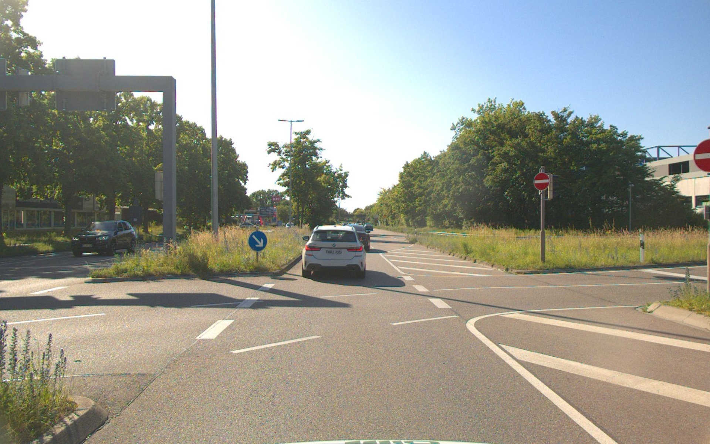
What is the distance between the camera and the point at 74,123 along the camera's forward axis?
41.5m

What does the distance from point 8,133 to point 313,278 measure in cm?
2588

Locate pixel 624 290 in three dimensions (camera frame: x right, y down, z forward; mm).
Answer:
(6350, 1650, 14357)

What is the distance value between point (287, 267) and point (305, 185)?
1652 inches

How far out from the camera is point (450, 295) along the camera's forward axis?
12.9m

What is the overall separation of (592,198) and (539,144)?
841 cm

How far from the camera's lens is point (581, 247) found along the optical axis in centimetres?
2254

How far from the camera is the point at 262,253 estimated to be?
20.5 m

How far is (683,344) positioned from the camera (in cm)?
787

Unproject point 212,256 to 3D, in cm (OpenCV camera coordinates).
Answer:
(-449, 111, 1805)

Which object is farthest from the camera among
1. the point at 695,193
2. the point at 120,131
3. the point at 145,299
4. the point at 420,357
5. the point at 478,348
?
the point at 695,193

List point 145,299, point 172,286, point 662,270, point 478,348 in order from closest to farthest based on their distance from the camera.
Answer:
1. point 478,348
2. point 145,299
3. point 172,286
4. point 662,270

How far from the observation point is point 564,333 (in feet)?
27.9

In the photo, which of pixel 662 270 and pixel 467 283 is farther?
pixel 662 270

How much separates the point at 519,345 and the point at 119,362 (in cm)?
477

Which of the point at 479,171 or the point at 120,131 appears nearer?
the point at 120,131

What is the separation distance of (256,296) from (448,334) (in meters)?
5.16

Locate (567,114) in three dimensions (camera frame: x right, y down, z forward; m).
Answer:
(21.82, -10.46, 63.22)

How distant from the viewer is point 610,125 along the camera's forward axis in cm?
5962

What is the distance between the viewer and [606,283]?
15.8 meters

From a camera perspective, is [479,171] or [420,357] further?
[479,171]

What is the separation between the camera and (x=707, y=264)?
20.7m

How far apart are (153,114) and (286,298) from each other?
2473 inches
